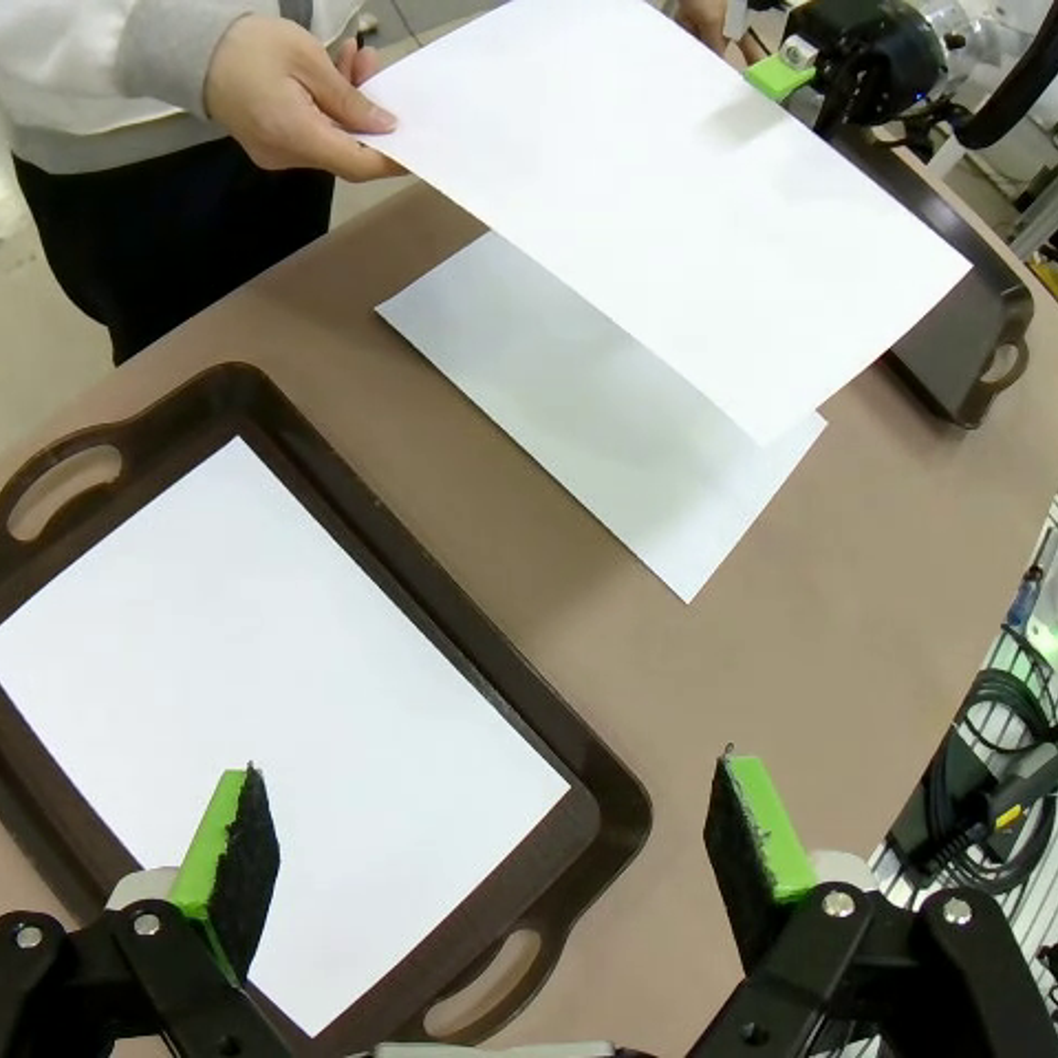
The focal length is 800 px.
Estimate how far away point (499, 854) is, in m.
0.43
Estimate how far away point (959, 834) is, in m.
0.62
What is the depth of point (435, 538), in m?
0.49
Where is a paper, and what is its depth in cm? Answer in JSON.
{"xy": [219, 638], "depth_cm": 44.1}
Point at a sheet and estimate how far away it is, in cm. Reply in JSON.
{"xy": [600, 413], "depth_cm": 55.0}
